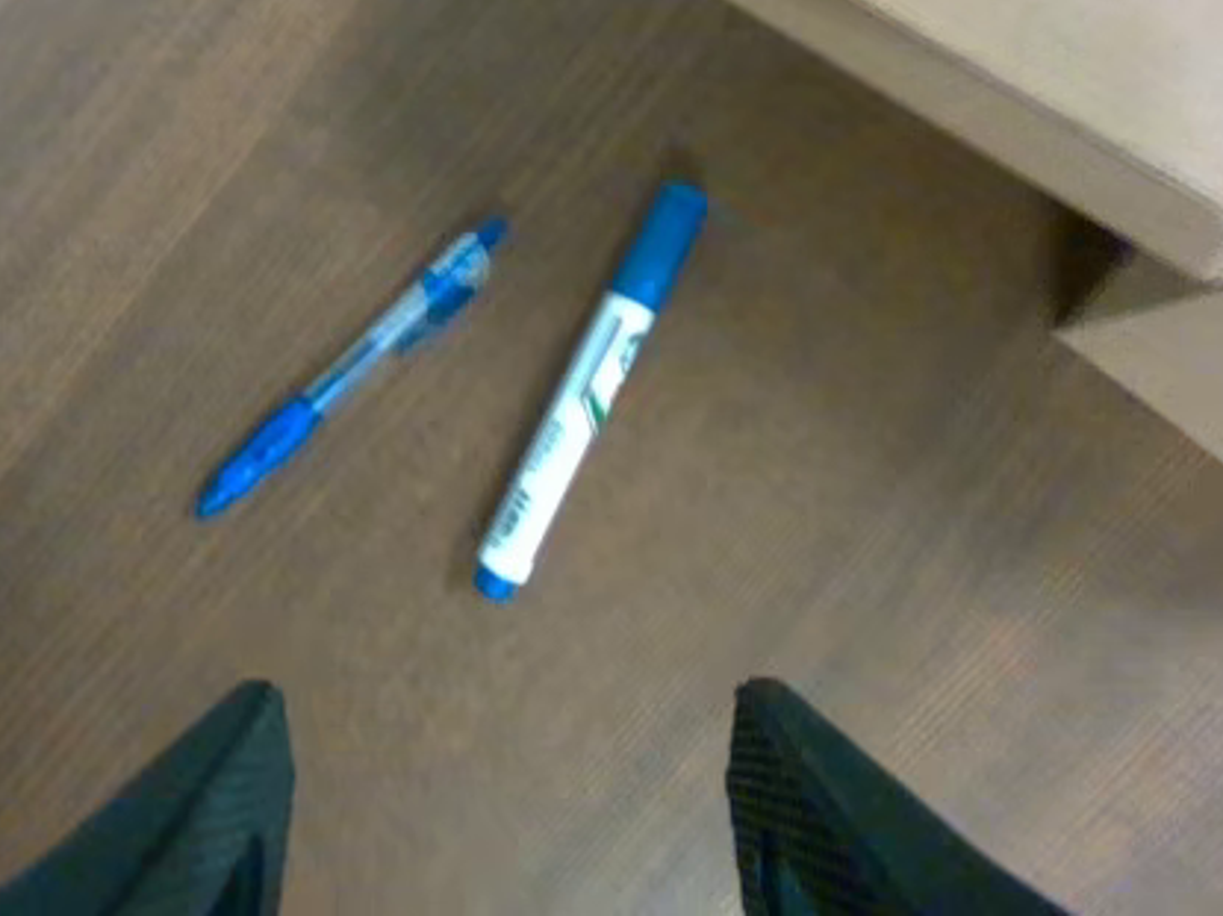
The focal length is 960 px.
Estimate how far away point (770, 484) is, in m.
0.294
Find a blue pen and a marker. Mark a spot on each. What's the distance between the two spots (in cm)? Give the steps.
Blue pen: pixel (449, 281), depth: about 30.9 cm
Marker: pixel (652, 263), depth: about 29.0 cm
Gap across the image: about 6.3 cm
Depth gap = 30.9 - 29.0 = 1.9 cm
Total distance = sqrt(gap across the image^2 + depth gap^2) = sqrt(6.3^2 + 1.9^2) = 6.6 cm
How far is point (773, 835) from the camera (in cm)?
8.0
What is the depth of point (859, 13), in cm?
20.1
